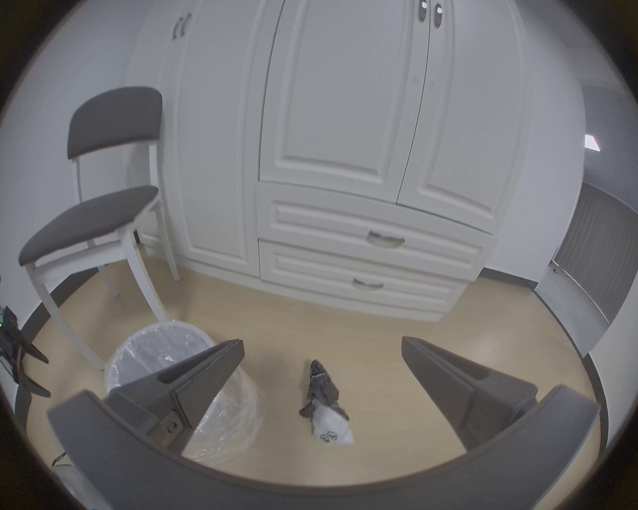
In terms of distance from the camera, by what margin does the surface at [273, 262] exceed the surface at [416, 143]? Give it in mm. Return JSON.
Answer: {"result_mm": 251}
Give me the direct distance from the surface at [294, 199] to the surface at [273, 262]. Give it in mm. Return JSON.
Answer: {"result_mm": 249}
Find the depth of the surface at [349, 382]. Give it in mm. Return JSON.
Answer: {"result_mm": 434}
